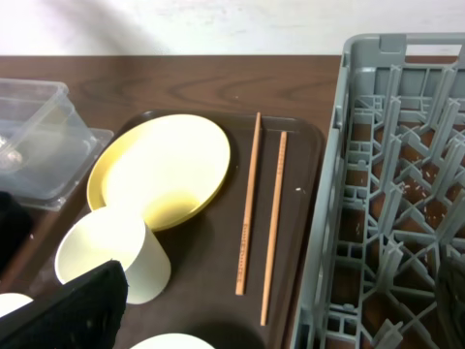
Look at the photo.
**To get the cup closer to the gripper, should someone slide it left or right in the camera image?**
right

**Compared with the spot now at the image centre, does the yellow plate near (157,174) slip out of the picture earlier or later when the camera turns left?**
later

